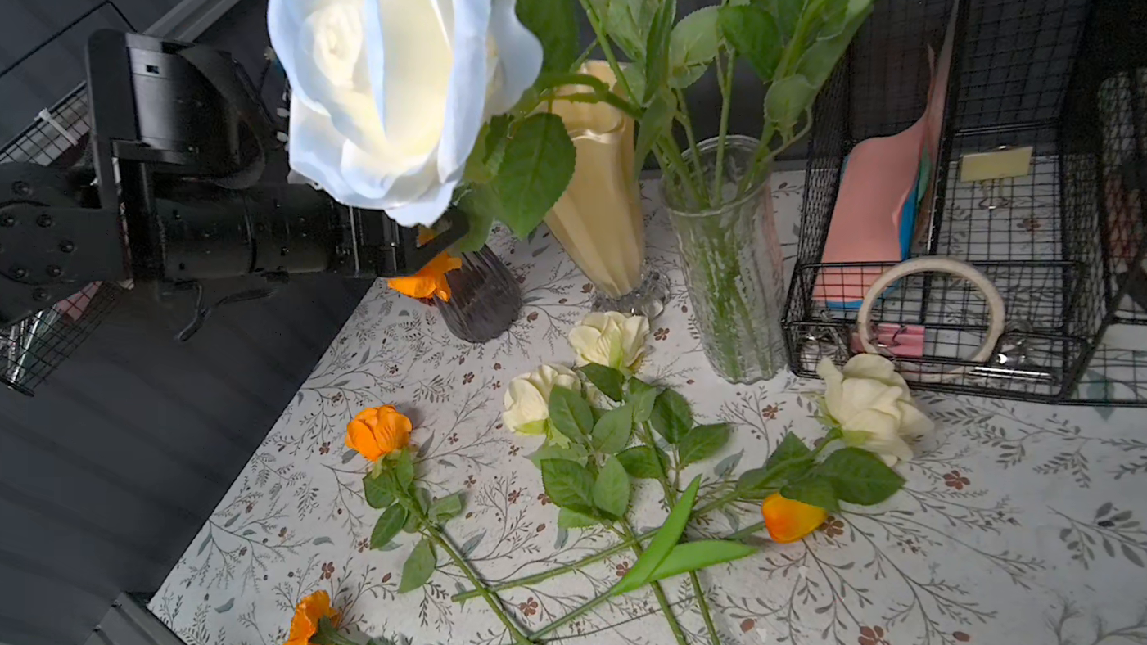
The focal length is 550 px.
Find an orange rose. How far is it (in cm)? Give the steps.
Position in the image: (378, 430)
Endpoints: (349, 446), (406, 417)
Span in the image = sqrt((406 - 349)**2 + (446 - 417)**2) = 64 px
True span ~ 6.8 cm
Distance from the camera = focal length * true span / span in the image = 550 * 6.8 / 64 = 58.4 cm
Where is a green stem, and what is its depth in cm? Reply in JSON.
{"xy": [433, 533], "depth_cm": 54.9}
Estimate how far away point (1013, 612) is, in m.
0.347
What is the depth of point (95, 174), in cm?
29.8
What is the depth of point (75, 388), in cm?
64.2
